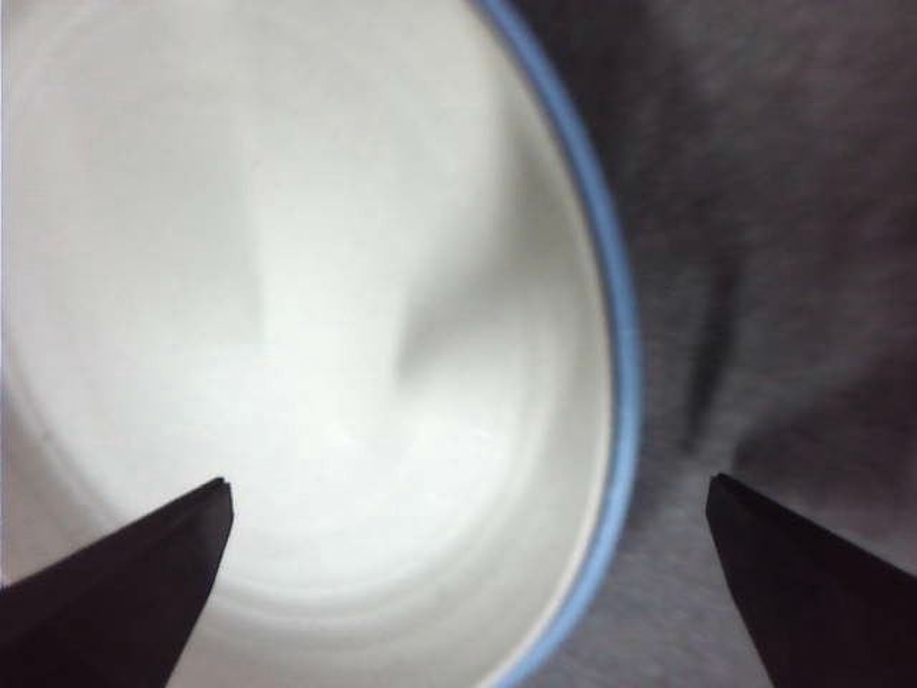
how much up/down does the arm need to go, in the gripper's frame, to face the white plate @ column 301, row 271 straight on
I'd say 2.9 centimeters up.

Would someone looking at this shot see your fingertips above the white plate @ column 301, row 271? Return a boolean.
False.

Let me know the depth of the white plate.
That's 16.7 centimeters.

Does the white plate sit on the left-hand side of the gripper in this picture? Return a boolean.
true

